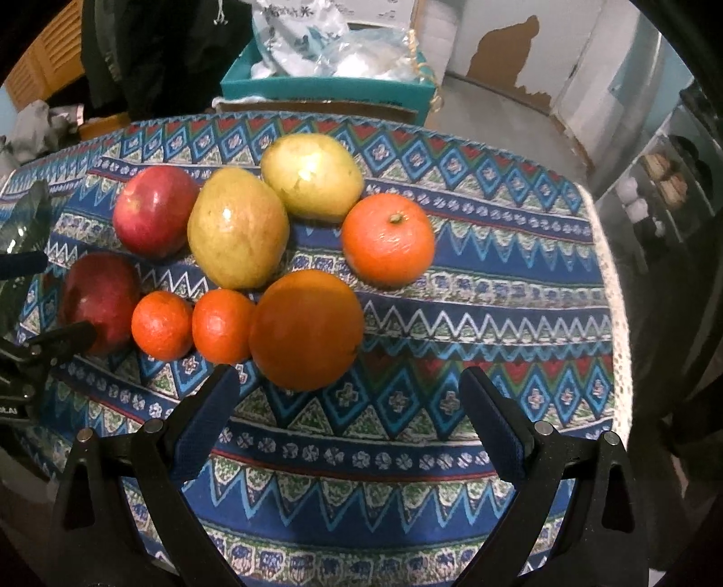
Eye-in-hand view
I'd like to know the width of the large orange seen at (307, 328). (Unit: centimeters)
5.5 centimeters
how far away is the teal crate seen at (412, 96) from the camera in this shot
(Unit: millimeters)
355 millimeters
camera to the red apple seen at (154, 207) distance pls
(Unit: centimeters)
14.6 centimeters
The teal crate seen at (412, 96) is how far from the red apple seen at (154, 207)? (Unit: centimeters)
40.0 centimeters
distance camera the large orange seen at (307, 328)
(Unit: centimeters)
12.9 centimeters
